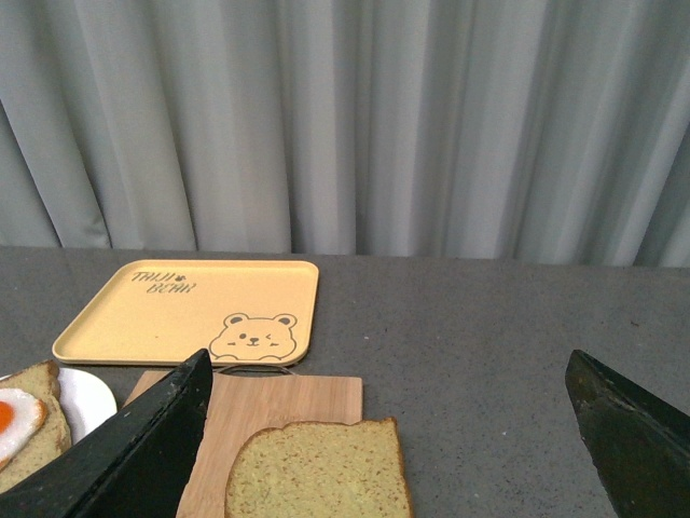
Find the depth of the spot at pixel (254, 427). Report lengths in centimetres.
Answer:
~40.7 cm.
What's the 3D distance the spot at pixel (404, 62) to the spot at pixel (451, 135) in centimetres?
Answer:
~13.7 cm.
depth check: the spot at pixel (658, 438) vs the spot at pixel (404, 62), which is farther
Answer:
The spot at pixel (404, 62).
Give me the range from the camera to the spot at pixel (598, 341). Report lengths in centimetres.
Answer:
~53.7 cm.
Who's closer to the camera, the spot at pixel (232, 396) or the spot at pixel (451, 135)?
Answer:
The spot at pixel (232, 396).
